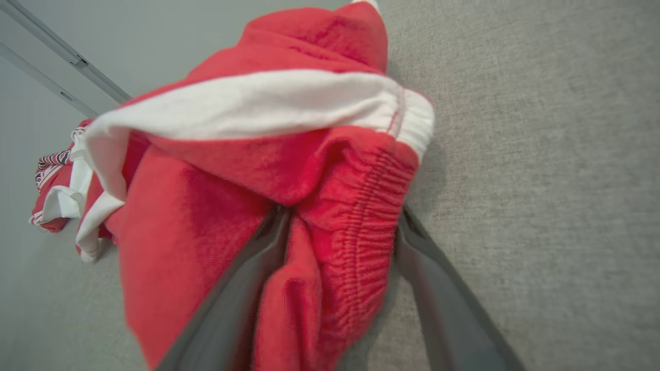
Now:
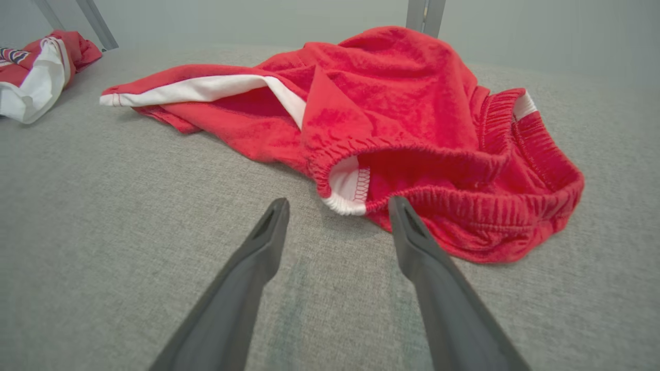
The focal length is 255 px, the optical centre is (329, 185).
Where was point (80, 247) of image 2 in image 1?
hidden
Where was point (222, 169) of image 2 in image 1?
hidden
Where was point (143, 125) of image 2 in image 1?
hidden
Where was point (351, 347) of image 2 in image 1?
out of view
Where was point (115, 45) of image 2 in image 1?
hidden
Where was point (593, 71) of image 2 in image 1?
out of view
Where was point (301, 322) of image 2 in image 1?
out of view
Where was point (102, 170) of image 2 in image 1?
hidden
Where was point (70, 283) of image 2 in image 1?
out of view
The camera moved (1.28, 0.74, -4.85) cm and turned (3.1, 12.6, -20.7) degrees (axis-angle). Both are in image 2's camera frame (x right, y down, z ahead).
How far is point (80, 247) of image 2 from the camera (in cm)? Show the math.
Match in image 1: hidden, so can't triangulate
Estimated depth ≈ 15.3 cm
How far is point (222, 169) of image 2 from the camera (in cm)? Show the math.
Match in image 1: hidden, so can't triangulate
Estimated depth ≈ 18.2 cm
